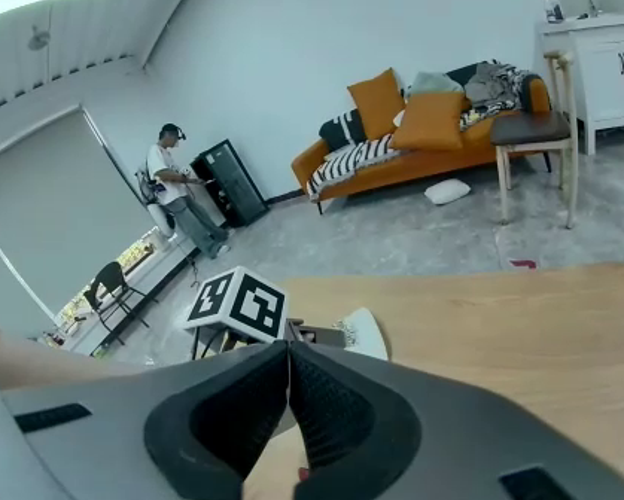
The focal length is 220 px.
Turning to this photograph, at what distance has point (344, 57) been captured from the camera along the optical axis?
4.772 ft

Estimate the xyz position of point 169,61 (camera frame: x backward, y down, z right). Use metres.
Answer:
(-1.915, -2.360, -1.752)

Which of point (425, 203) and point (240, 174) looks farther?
point (240, 174)

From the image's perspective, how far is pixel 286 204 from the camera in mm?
2647

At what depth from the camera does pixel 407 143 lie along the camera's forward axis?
45.03 inches

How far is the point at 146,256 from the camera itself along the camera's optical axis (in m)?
2.423

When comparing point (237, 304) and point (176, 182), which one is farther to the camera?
point (176, 182)

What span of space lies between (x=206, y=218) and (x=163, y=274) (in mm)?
966

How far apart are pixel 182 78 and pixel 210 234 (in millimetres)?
2032

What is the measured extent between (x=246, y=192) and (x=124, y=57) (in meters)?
2.652

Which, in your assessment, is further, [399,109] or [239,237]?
[239,237]

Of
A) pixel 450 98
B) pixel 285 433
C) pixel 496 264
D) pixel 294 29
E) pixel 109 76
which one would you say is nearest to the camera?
pixel 285 433

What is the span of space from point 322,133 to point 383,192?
824mm

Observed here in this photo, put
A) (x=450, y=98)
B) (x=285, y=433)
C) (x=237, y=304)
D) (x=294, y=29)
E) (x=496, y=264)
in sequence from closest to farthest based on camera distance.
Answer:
1. (x=237, y=304)
2. (x=285, y=433)
3. (x=496, y=264)
4. (x=450, y=98)
5. (x=294, y=29)

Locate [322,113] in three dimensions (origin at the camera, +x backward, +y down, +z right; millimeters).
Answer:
(-1866, -1259, 117)

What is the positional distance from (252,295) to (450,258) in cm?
101.7

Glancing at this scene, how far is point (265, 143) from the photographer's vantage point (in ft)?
7.591

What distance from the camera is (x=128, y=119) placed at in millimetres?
2015

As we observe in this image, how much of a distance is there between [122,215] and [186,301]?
4.989 feet

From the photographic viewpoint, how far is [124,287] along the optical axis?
1796mm

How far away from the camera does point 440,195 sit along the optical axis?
125.3 cm

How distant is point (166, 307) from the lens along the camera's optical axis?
6.457ft

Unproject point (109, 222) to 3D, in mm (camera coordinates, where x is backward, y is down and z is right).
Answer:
(-2059, -297, -2420)
